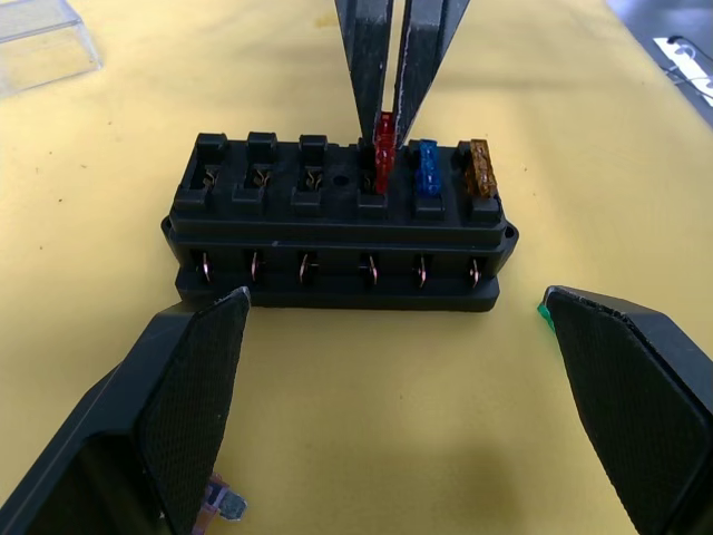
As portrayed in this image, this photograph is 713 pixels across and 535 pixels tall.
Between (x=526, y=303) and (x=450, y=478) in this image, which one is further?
(x=526, y=303)

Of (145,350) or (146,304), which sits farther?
(146,304)

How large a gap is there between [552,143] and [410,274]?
95mm

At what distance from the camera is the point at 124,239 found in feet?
0.468

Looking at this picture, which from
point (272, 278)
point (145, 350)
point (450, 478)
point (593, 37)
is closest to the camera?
point (145, 350)

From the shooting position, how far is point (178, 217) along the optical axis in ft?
0.375

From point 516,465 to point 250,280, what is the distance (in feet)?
0.273

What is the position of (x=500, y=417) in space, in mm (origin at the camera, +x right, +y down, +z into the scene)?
(35, 38, 107)

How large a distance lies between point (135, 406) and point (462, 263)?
8.9cm

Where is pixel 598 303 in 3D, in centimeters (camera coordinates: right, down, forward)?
(4.5, 0.8, 8.0)

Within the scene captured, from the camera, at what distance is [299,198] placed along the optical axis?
0.115 meters

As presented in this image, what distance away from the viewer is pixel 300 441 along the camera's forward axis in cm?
10.3

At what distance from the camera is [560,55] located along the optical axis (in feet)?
0.718

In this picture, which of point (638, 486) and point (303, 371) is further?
point (303, 371)

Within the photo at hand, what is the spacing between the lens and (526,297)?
130mm

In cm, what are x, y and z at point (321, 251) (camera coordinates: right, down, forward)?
(-1.0, -0.3, 11.8)

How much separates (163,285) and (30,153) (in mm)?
93

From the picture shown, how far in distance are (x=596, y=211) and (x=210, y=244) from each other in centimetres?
12.8

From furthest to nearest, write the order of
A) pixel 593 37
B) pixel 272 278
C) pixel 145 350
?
pixel 593 37
pixel 272 278
pixel 145 350

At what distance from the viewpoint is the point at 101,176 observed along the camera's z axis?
16.0cm

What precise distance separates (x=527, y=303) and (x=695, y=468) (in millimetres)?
73

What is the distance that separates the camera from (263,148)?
12.8cm

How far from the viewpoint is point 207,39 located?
22.5 cm
